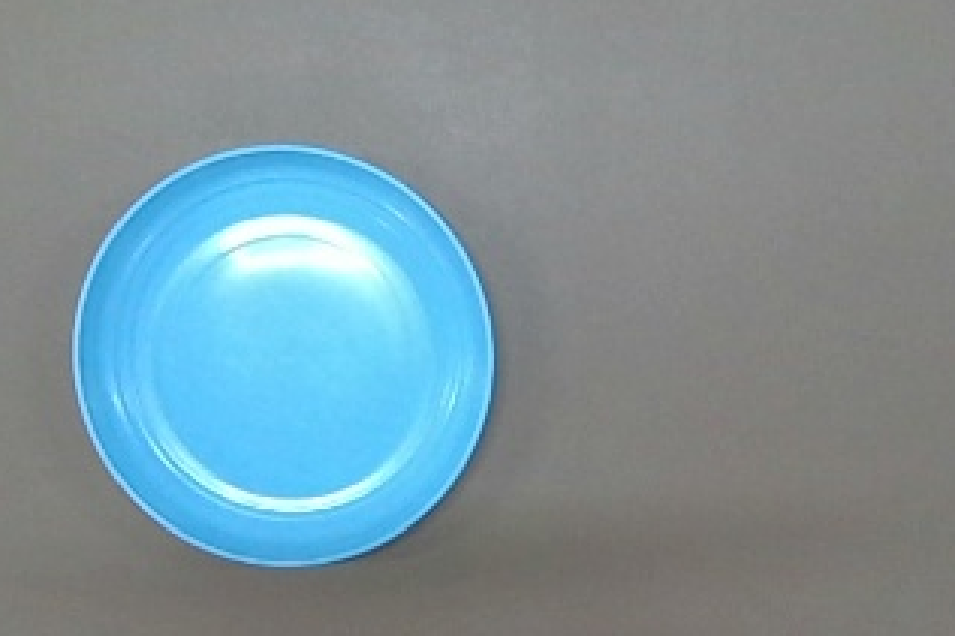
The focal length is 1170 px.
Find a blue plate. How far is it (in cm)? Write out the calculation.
Pixel: (281, 351)
Edge pixels: (217, 155), (350, 555)
Size in pixels = sqrt((350 - 217)**2 + (555 - 155)**2) = 422 px
Actual size ~ 19.7 cm
Depth = focal length * actual size / size in pixels = 1170 * 19.7 / 422 = 54.6 cm
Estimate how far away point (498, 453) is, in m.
0.574
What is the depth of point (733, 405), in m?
0.569
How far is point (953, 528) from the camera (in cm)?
57.6
